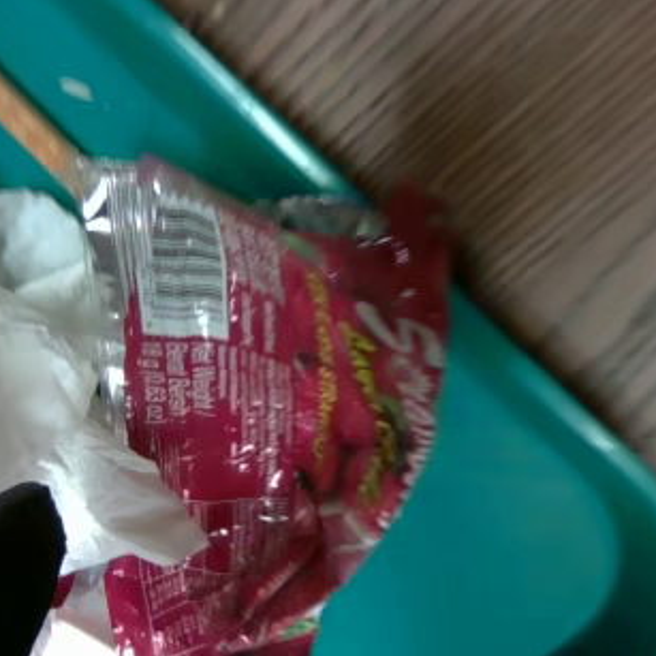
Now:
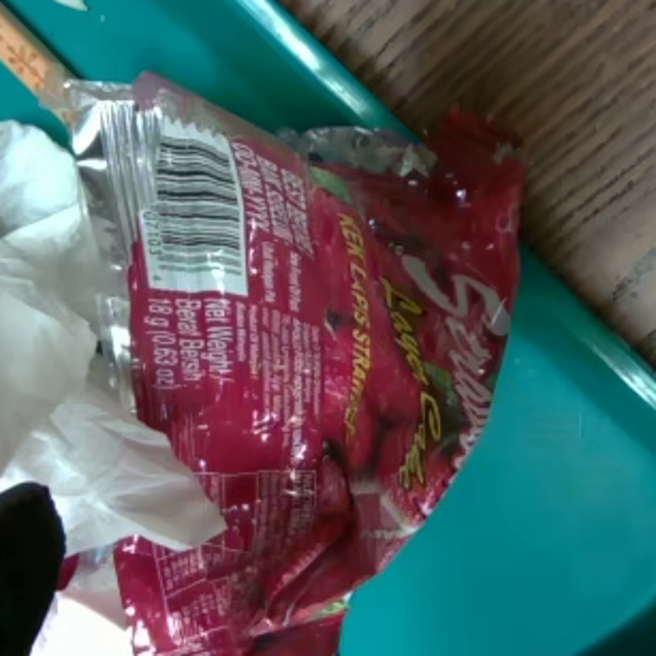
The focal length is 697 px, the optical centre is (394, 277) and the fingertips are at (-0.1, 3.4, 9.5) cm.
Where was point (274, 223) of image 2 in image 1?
[251, 277]
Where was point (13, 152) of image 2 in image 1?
[25, 216]
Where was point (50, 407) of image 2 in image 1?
[55, 436]
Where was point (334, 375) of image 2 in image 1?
[303, 409]
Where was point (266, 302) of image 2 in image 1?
[244, 345]
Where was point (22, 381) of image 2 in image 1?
[33, 413]
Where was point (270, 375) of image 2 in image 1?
[247, 410]
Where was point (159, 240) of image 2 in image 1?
[152, 292]
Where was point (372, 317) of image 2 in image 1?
[336, 356]
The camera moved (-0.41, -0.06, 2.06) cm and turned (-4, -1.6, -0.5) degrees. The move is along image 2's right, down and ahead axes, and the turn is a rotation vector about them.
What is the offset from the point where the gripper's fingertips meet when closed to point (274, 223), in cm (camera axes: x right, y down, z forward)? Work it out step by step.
Match in image 1: (251, 277)
Lens distortion: small
With the camera's turn undone = (251, 277) rotated by (4, 1.6, 0.5) degrees = (271, 227)
Parallax in y = 227 - 223 = 4 px, too small to triangulate
Depth by eye ≈ 9.7 cm
Right of the camera = (x - centre x) × depth / focal length = (274 - 394) × 9.7 / 697 = -1.7 cm
Down from the camera = (y - centre y) × depth / focal length = (223 - 277) × 9.7 / 697 = -0.8 cm
Offset = (right, down, depth) - fingertips = (-1.7, -0.8, 9.7) - (-0.1, 3.4, 9.5) = (-1.6, -4.2, 0.2) cm
Would closing now pinch that exact spot? no
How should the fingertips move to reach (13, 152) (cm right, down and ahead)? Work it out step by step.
Match in image 1: (25, 216)
Lens distortion: small
With the camera's turn undone = (25, 216) rotated by (4, 1.6, 0.5) degrees = (47, 165)
Parallax in x = 47 - 13 = 34 px
Pixels from centre = 47 - 394 = -347 px
Depth = (focal length × move right - pixels from centre × move ahead) / parallax = (697 × (-0.41) - (-347) × 2.06) / 34 = (-285.77 - (-714.82)) / 34 = 429.05 / 34 = 12.6 cm
Right of the camera = (x - centre x) × depth / focal length = (13 - 394) × 12.6 / 697 = -6.9 cm
Down from the camera = (y - centre y) × depth / focal length = (152 - 277) × 12.6 / 697 = -2.3 cm
Offset = (right, down, depth) - fingertips = (-6.9, -2.3, 12.6) - (-0.1, 3.4, 9.5) = (-6.8, -5.7, 3.1) cm
Would closing now pinch that exact spot? no
